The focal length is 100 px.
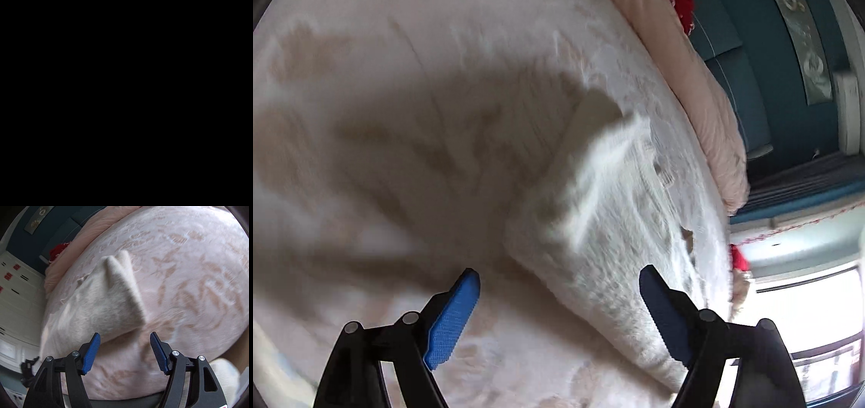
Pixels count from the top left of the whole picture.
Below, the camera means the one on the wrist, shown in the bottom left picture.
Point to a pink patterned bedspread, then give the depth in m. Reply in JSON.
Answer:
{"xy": [187, 283], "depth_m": 0.117}

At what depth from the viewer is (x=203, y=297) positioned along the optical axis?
97 mm

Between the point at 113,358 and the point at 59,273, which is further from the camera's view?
the point at 59,273

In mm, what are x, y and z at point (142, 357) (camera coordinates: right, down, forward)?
(24, 65, 119)

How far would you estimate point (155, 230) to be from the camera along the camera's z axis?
0.228 metres

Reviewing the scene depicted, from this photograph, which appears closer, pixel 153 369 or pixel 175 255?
pixel 153 369

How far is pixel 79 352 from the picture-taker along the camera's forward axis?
0.072 m

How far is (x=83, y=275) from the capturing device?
37.1 centimetres

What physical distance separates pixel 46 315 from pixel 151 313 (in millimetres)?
864

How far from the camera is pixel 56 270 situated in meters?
0.778

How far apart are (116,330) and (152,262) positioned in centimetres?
14.8

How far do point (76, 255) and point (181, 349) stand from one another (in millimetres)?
1043

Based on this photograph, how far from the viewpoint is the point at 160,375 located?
0.313ft

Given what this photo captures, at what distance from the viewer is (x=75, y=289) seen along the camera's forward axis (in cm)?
35.9

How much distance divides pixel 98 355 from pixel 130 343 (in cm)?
7.7

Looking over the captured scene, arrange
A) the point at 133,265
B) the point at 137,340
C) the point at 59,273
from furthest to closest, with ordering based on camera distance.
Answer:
1. the point at 59,273
2. the point at 133,265
3. the point at 137,340

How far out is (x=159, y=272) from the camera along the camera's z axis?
0.503 feet

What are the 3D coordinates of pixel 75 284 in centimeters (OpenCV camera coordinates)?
(-22.3, -11.5, 38.4)
